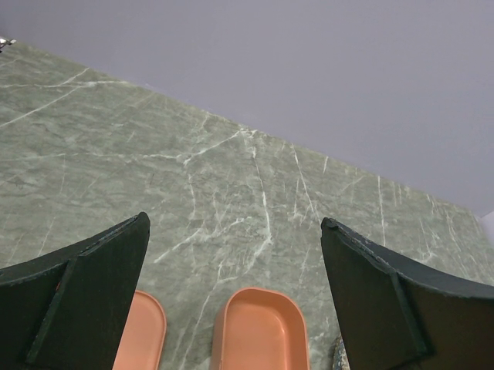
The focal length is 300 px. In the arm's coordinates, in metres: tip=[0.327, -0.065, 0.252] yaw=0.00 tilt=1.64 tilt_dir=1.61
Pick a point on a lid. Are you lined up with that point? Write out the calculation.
Lid: at (143, 334)
Going straight down, the gripper lands at: (143, 349)
Gap right in the picture ≈ -0.004 m
Gap up in the picture ≈ 0.014 m
Picture right, in the arm's axes = (cos(yaw), sin(yaw)) = (cos(0.00), sin(0.00)) = (1.000, 0.000)
Picture up, in the arm's axes = (-sin(yaw), cos(yaw)) = (0.000, 1.000)
Move = gap right × picture right + gap up × picture up = -0.004 × (1.000, 0.000) + 0.014 × (0.000, 1.000) = (-0.004, 0.014) m
Target = tip + move = (0.327, -0.065) + (-0.004, 0.014) = (0.323, -0.051) m
Distance to move = √((-0.004)² + 0.014²) = 0.015 m
Lined up (within 0.02 m)? 0.015 < 0.02, so yes
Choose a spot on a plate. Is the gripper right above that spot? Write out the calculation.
Plate: at (337, 358)
Going straight down, the gripper lands at: (143, 349)
Gap right in the picture ≈ 0.230 m
Gap up in the picture ≈ 0.015 m (as if seen from straight overhead; perspective puts the point's pixel below the landing spot)
Picture right, in the arm's axes = (cos(yaw), sin(yaw)) = (cos(0.00), sin(0.00)) = (1.000, 0.000)
Picture up, in the arm's axes = (-sin(yaw), cos(yaw)) = (0.000, 1.000)
Move = gap right × picture right + gap up × picture up = 0.230 × (1.000, 0.000) + 0.015 × (0.000, 1.000) = (0.230, 0.015) m
Target = tip + move = (0.327, -0.065) + (0.230, 0.015) = (0.557, -0.050) m
Distance to move = √(0.230² + 0.015²) = 0.230 m
Lined up (within 0.02 m)? 0.230 ≥ 0.02, so no
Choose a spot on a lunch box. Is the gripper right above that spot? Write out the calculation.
Lunch box: at (258, 331)
Going straight down, the gripper lands at: (143, 349)
Gap right in the picture ≈ 0.129 m
Gap up in the picture ≈ 0.037 m
Picture right, in the arm's axes = (cos(yaw), sin(yaw)) = (cos(0.00), sin(0.00)) = (1.000, 0.000)
Picture up, in the arm's axes = (-sin(yaw), cos(yaw)) = (0.000, 1.000)
Move = gap right × picture right + gap up × picture up = 0.129 × (1.000, 0.000) + 0.037 × (0.000, 1.000) = (0.129, 0.037) m
Target = tip + move = (0.327, -0.065) + (0.129, 0.037) = (0.456, -0.028) m
Distance to move = √(0.129² + 0.037²) = 0.134 m
Lined up (within 0.02 m)? 0.134 ≥ 0.02, so no
